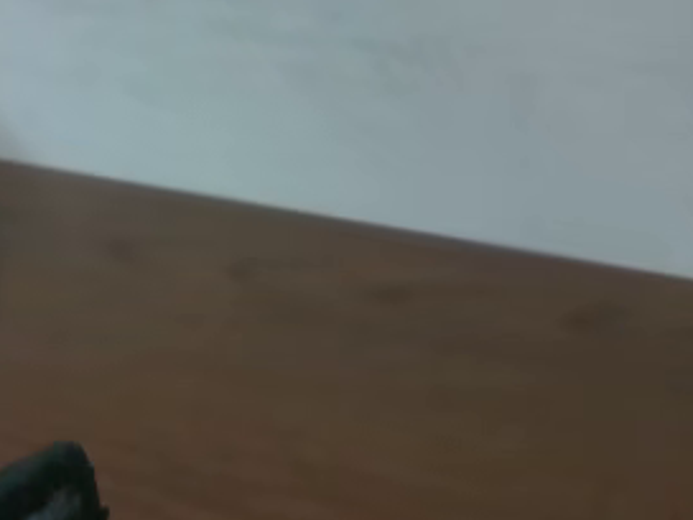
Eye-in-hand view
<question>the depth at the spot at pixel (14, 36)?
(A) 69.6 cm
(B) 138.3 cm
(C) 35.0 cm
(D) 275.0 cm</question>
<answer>A</answer>
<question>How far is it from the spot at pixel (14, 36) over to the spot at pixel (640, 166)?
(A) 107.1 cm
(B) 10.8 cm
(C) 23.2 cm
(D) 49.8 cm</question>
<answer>D</answer>
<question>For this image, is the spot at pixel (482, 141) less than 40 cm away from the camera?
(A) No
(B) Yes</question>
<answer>A</answer>
